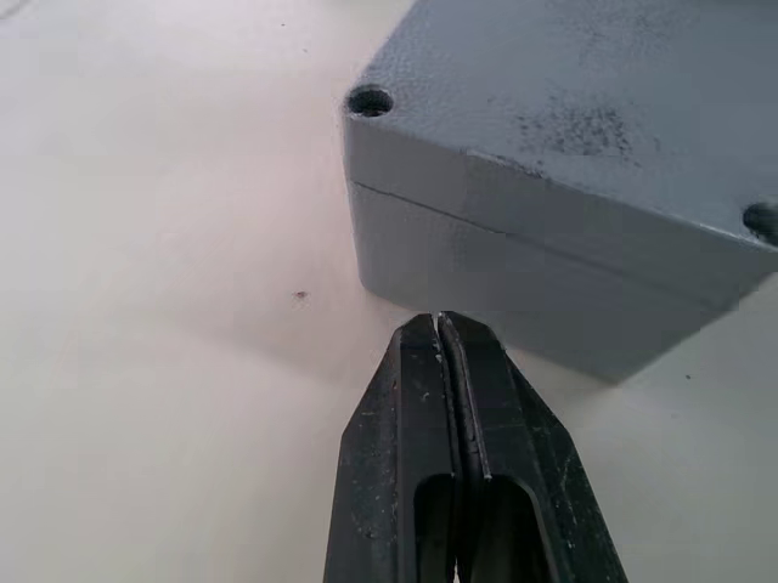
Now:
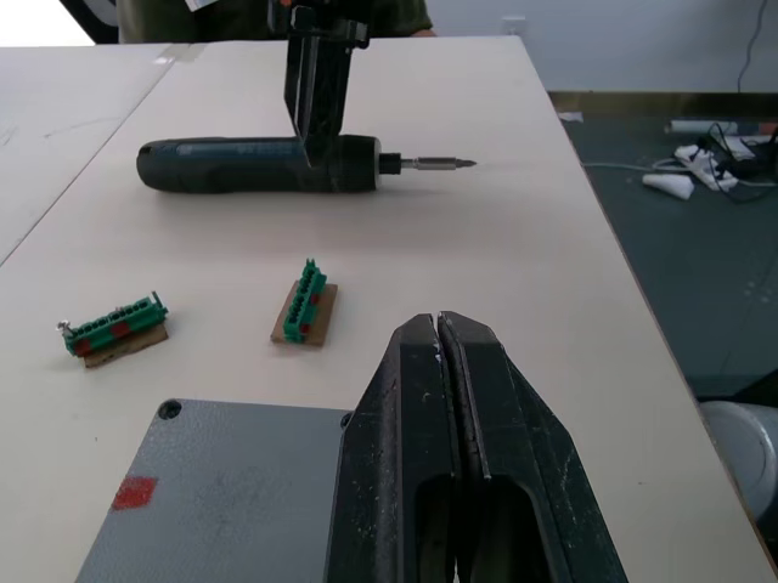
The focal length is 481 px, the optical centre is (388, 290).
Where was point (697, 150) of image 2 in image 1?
out of view
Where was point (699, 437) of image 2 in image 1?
out of view
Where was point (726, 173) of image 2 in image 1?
out of view
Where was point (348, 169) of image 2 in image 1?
out of view
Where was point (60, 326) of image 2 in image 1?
out of view
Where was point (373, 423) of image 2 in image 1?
on the gripper
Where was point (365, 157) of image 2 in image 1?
out of view
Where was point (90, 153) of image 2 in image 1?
out of view
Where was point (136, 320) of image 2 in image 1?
out of view
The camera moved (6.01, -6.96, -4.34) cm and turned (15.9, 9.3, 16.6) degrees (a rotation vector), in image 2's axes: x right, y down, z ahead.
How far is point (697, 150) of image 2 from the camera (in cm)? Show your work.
In image 1: out of view, so can't triangulate
Depth ≈ 134.8 cm
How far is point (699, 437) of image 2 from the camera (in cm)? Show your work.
In image 1: out of view, so can't triangulate
Depth ≈ 18.4 cm
